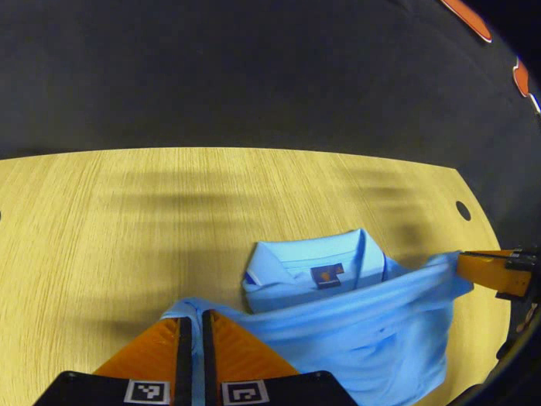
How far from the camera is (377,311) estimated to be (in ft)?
0.754

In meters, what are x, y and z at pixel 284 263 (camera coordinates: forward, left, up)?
(0.265, -0.018, -0.074)

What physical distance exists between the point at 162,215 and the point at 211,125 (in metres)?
0.160

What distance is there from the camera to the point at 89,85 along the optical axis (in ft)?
0.680

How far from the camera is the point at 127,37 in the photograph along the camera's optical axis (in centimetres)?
17.7

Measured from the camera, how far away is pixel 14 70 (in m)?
0.128

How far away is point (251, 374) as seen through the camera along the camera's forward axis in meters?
0.078

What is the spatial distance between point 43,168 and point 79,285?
0.238 meters

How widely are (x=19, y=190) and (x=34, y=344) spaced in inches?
10.33

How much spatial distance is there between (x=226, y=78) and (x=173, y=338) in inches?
11.98

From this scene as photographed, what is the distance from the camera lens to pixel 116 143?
30.1 cm

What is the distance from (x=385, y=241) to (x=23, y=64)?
0.542m

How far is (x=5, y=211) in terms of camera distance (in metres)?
0.196

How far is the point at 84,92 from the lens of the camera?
21.2 cm

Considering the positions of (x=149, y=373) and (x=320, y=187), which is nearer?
(x=149, y=373)

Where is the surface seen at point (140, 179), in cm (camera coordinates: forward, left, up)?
(29.8, 17.3, 3.8)

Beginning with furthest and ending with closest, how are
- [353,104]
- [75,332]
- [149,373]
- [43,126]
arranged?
[353,104]
[43,126]
[75,332]
[149,373]

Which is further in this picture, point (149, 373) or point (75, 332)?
point (75, 332)

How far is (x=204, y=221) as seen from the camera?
0.927 feet

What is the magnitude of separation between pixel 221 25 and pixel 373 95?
0.837ft

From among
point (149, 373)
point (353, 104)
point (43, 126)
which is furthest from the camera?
point (353, 104)

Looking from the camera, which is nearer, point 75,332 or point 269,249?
point 75,332

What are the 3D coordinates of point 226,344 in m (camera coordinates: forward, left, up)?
(0.102, 0.016, -0.078)
